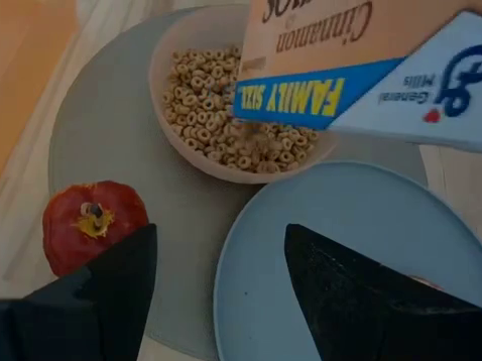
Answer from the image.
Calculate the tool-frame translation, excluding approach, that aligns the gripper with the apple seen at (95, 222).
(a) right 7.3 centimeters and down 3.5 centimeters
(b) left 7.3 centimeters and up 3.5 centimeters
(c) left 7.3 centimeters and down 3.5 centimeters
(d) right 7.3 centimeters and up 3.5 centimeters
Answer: c
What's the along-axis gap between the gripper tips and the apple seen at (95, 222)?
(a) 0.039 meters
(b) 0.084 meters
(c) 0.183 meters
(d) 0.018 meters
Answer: b
